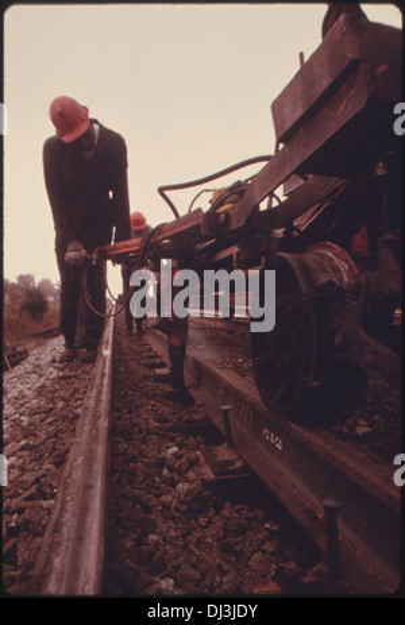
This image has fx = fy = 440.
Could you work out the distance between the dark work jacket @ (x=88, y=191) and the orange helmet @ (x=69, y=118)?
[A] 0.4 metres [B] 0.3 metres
A
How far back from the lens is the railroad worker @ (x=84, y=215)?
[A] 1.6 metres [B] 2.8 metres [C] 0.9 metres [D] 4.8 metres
B
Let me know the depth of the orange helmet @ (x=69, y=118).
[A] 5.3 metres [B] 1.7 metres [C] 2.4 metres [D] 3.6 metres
C
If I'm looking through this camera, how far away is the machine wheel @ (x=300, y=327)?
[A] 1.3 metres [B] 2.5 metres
A
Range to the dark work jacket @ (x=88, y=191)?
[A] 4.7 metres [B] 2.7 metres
B
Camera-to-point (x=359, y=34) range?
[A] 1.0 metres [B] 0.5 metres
A
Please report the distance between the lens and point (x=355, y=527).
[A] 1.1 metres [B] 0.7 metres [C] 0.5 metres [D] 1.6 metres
A
